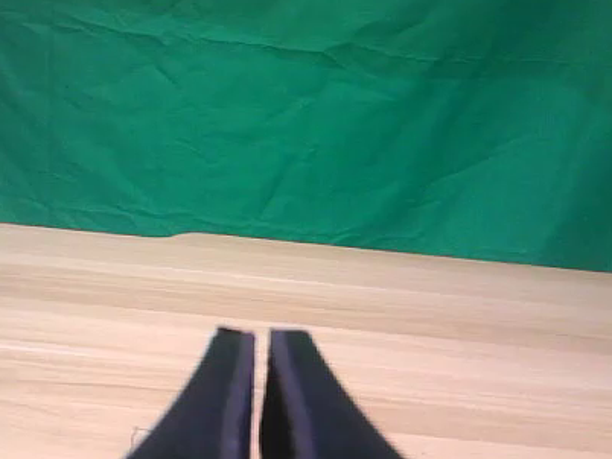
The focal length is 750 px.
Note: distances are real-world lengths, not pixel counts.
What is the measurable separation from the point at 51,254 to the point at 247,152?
0.378m

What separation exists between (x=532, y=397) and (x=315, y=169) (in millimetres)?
526

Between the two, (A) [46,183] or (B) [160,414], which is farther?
(A) [46,183]

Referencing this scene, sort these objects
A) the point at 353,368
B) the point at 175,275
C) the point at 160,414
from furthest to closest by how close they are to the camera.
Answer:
the point at 175,275
the point at 353,368
the point at 160,414

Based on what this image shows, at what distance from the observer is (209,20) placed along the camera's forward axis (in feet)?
3.181

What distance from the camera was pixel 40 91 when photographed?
0.994m

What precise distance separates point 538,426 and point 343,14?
23.86 inches

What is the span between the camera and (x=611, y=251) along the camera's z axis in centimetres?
106.6

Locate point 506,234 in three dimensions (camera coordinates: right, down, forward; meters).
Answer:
(0.276, 0.007, 1.061)

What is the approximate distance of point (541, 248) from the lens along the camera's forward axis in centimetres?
106.6

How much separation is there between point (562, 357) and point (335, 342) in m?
0.190

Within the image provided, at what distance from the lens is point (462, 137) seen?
1017 mm

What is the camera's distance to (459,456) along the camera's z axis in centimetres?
49.4

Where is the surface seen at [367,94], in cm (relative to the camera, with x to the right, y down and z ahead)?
(8.1, -17.9, 99.8)

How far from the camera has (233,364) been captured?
10.4 centimetres

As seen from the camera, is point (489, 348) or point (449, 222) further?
point (449, 222)

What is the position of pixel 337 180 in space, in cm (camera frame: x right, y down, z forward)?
(4.3, -6.9, 103.7)

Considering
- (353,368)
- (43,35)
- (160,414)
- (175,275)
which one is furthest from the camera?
(43,35)

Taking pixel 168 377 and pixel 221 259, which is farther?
pixel 221 259

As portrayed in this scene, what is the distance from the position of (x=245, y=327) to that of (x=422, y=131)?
0.493 m

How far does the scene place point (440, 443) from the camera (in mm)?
506

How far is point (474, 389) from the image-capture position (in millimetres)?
573

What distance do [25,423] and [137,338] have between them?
0.129 metres
